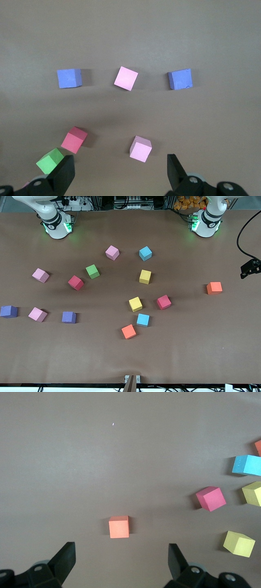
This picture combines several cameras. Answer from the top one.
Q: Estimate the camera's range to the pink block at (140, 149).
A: 21.5 inches
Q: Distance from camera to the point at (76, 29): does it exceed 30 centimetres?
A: yes
